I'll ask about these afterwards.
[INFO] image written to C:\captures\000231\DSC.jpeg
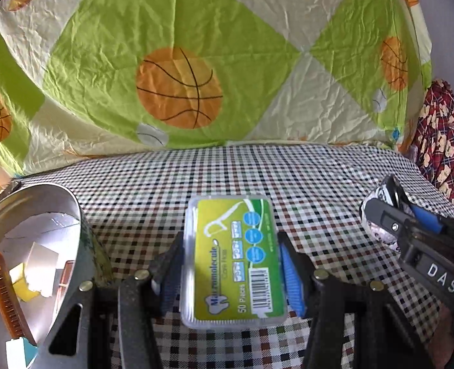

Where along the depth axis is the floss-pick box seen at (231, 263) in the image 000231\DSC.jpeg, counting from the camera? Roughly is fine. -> about 0.09 m
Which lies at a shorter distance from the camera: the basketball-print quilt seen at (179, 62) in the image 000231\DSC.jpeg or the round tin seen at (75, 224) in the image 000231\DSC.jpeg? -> the round tin
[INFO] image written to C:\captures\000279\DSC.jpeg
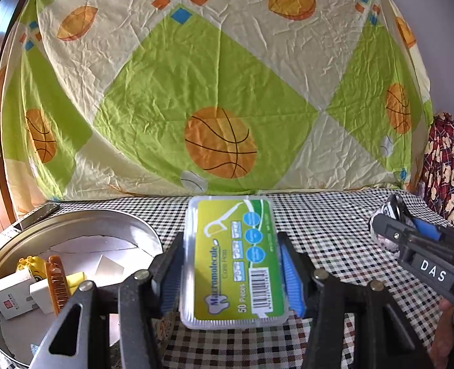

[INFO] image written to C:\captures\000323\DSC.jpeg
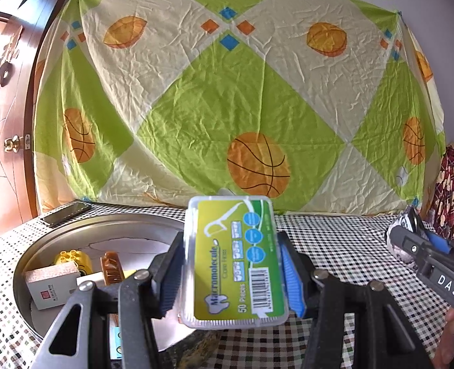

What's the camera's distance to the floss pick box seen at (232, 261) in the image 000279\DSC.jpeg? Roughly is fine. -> about 0.09 m
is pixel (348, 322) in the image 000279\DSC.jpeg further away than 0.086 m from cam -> yes
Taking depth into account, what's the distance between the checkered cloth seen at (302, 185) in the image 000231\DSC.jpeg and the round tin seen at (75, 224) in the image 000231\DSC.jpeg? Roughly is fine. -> about 0.33 m
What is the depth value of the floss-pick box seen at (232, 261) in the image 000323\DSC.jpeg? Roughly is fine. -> about 0.09 m
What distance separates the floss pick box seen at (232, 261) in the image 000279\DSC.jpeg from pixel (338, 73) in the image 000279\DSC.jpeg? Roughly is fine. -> about 0.50 m
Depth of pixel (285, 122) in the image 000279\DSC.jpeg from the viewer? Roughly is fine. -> about 0.41 m
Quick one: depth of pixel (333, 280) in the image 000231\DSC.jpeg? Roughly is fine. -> about 0.07 m
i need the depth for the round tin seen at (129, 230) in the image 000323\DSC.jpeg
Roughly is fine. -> about 0.31 m
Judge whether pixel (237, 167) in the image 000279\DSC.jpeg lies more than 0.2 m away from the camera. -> yes
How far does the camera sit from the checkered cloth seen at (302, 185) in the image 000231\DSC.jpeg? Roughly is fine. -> about 0.29 m
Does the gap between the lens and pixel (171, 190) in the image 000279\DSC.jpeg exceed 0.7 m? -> no
